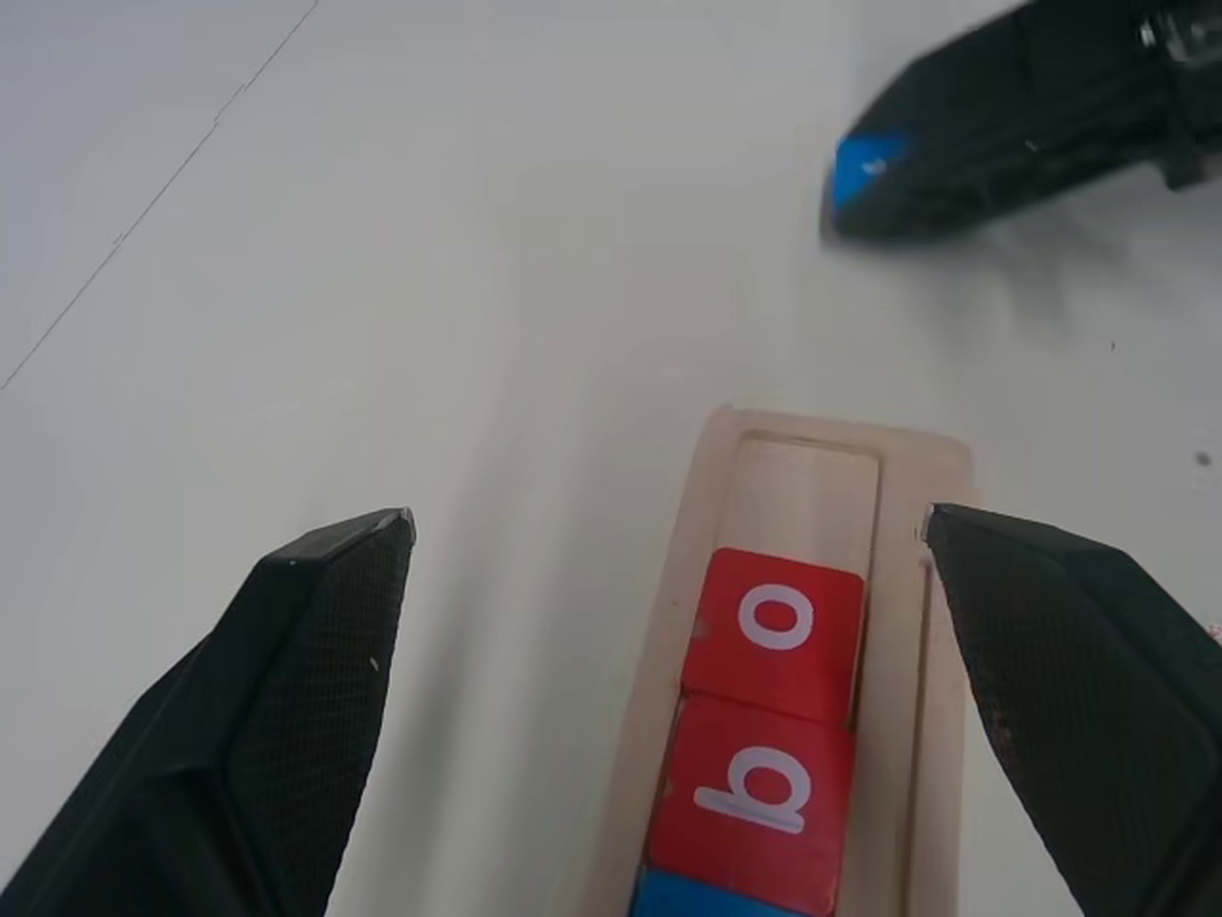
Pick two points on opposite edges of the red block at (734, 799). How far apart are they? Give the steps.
True size ≈ 3.0 cm
Edges: (666, 782), (844, 827)
Size in the image = √((844 − 666)² + (827 − 782)²) = 184 px
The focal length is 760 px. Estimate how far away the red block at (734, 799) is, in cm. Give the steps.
Distance = focal length × true size / size in the image = 760 × 3.0 / 184 = 12.4 cm
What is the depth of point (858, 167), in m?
0.202
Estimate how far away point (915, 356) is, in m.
0.191
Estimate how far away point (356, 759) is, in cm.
8.0
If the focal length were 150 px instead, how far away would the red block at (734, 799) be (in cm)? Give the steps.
Distance = focal length × true size / size in the image = 150 × 3.0 / 184 = 2.4 cm
